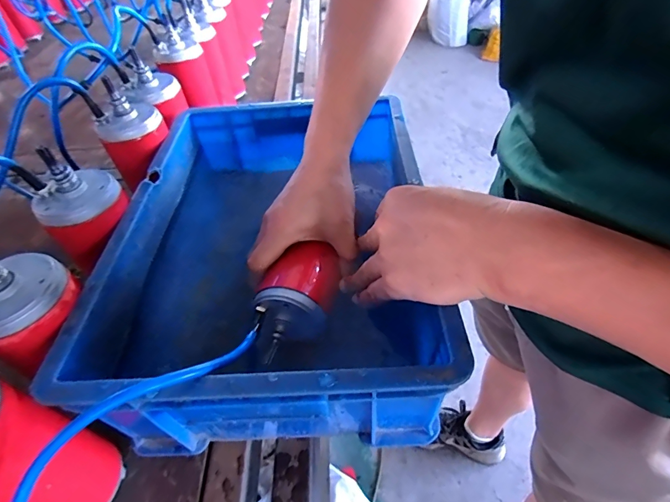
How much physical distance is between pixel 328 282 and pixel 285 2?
1326 mm

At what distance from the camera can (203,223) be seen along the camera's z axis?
0.503 meters

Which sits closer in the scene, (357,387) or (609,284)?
(609,284)

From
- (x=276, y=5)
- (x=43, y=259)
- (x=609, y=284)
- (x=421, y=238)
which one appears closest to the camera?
(x=609, y=284)

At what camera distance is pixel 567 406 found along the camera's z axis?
397 millimetres

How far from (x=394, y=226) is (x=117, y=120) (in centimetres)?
36.8

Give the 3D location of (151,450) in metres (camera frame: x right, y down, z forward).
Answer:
(-0.170, 0.185, 0.354)

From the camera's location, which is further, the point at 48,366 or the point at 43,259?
the point at 43,259

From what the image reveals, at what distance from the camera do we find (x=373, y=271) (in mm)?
324

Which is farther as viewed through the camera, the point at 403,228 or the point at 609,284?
the point at 403,228

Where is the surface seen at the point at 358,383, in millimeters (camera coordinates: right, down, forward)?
(15, 86, 246)

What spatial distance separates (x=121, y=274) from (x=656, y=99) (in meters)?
0.395

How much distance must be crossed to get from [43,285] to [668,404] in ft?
1.664

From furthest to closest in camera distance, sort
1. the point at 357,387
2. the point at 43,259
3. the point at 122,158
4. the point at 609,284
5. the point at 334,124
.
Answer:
the point at 122,158 → the point at 334,124 → the point at 43,259 → the point at 357,387 → the point at 609,284

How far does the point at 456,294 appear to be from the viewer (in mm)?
269

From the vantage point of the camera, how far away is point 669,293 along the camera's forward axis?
0.625 feet

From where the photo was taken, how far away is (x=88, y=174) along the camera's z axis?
37.9 centimetres

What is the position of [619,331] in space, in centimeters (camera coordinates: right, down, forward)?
(15.9, 4.5, 20.9)

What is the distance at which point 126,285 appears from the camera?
1.143 feet

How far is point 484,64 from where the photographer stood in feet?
8.121

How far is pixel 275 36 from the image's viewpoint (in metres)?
1.106

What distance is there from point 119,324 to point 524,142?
0.388 metres

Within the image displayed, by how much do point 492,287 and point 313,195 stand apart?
0.624 feet
